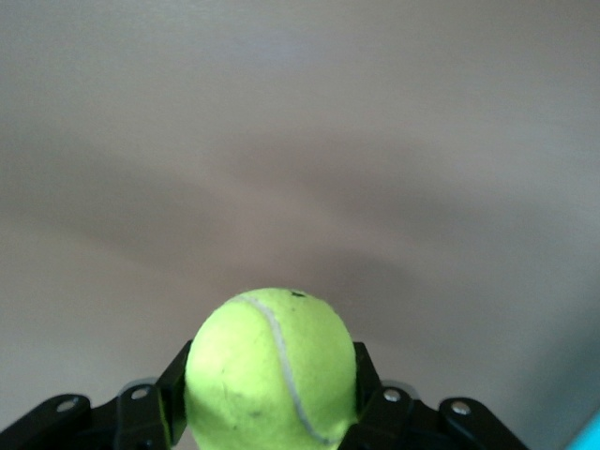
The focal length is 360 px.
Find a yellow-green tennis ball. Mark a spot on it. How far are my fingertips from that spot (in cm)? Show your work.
Where the fingertips would meet: pixel (278, 358), depth ≈ 16.4 cm
Yellow-green tennis ball: pixel (272, 366), depth ≈ 11.1 cm
Ahead = object depth − fingertip depth = 11.1 − 16.4 = -5.3 cm
Right of the fingertips ≈ 0.2 cm
Down from the fingertips ≈ -1.7 cm
Total distance = √(ahead² + right² + down²) = √((-5.3)² + 0.2² + (-1.7)²) = 5.6 cm
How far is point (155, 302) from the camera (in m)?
0.253
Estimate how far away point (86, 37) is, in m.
0.195
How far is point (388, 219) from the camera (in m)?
0.232
